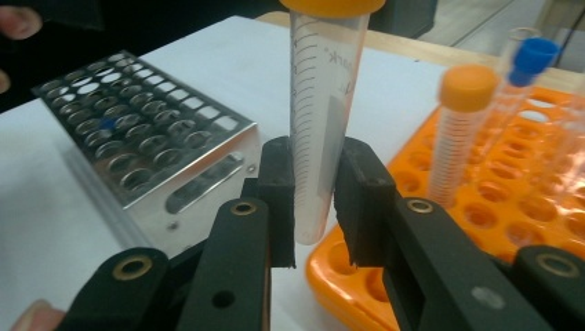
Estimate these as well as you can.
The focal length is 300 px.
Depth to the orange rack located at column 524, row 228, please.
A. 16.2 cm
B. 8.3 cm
A.
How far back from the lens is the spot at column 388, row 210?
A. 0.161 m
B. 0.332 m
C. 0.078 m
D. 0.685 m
C.
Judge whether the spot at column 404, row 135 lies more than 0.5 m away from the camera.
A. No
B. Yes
A.
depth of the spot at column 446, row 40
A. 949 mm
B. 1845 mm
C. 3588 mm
B.
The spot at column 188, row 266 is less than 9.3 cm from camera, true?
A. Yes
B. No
A.
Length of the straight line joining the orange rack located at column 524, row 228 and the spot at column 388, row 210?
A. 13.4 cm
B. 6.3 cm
A.
